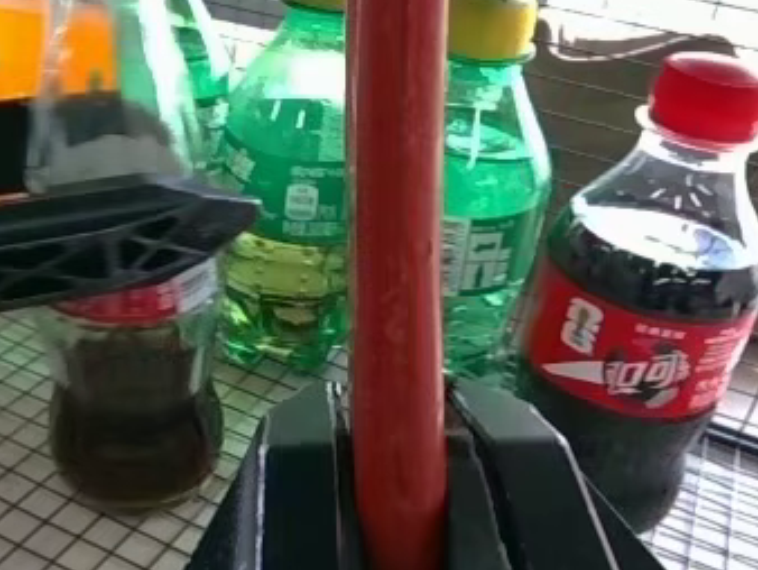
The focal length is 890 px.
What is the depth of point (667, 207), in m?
0.231
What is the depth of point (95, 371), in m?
0.272
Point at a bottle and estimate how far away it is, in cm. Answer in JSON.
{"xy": [651, 272], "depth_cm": 22.8}
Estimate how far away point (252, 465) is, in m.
0.074
